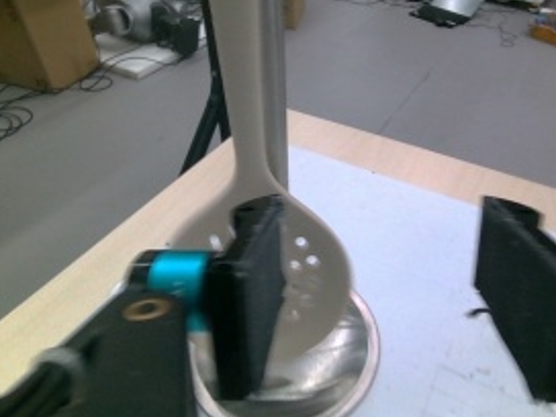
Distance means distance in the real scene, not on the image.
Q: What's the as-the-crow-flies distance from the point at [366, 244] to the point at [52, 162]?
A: about 4.9ft
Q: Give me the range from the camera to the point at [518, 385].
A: about 1.0ft
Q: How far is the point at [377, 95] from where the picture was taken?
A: about 6.5ft
